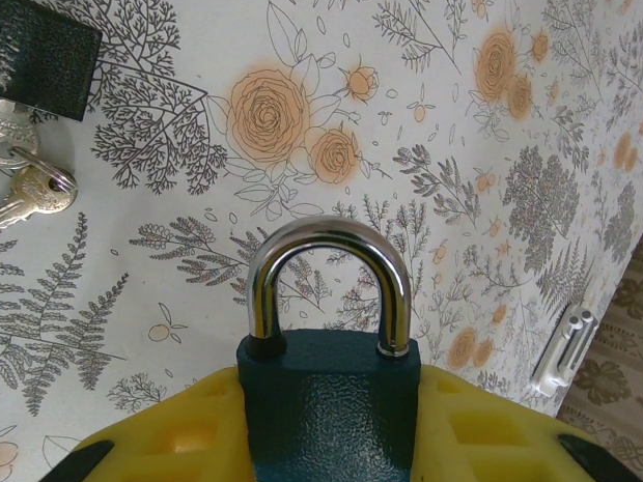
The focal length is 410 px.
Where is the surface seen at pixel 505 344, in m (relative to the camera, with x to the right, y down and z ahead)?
(0.181, 0.102, 0.392)

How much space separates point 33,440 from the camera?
153 mm

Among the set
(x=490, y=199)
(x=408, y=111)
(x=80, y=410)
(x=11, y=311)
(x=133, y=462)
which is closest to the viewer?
(x=133, y=462)

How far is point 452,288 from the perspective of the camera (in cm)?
30.4

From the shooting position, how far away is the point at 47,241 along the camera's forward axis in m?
0.139

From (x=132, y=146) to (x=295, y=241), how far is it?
0.104 m

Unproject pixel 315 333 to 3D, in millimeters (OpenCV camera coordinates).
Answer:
(-1, 20, 89)

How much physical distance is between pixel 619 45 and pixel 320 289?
37.5cm

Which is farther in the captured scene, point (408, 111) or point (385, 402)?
point (408, 111)

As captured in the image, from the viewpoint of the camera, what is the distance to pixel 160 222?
0.160 metres

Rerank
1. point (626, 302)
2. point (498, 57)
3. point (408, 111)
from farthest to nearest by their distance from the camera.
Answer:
point (626, 302) > point (498, 57) > point (408, 111)

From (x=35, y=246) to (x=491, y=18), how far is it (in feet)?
0.885

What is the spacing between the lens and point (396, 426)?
2.78 inches

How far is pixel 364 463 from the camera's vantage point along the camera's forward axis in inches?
3.14

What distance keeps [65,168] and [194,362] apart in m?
0.099

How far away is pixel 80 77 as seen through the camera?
0.401 ft

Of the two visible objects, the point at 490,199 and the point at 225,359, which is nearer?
the point at 225,359

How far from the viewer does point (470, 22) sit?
23.7 centimetres

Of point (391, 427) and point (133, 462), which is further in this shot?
point (391, 427)

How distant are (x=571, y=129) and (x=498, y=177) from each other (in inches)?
4.59

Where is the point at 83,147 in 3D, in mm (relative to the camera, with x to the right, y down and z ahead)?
(-81, -32, 138)

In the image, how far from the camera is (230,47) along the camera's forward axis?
0.520 ft

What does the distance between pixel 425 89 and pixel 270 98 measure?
0.102 metres
